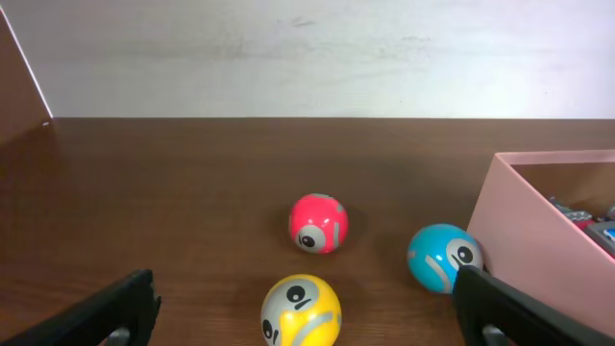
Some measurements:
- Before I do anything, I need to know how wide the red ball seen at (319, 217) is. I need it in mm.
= 55
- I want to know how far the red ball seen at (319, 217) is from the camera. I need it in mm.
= 291
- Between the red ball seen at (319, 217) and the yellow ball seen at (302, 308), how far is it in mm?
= 101
